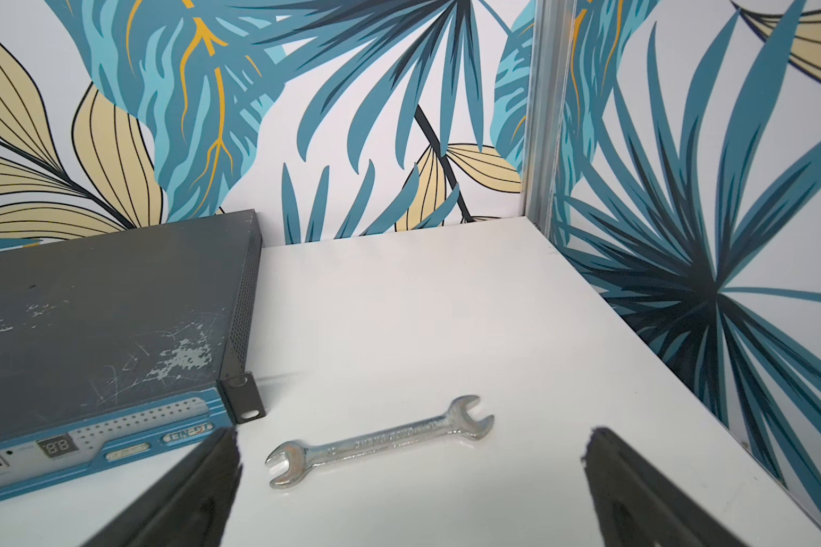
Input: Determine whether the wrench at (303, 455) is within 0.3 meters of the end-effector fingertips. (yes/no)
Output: Yes
